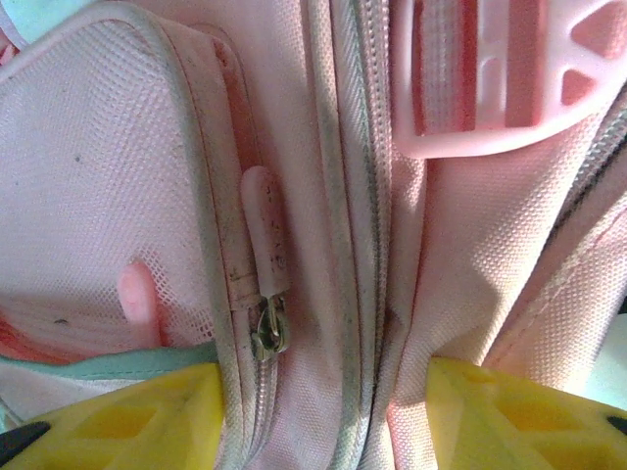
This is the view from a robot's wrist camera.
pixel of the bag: (x=470, y=256)
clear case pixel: Not in frame.
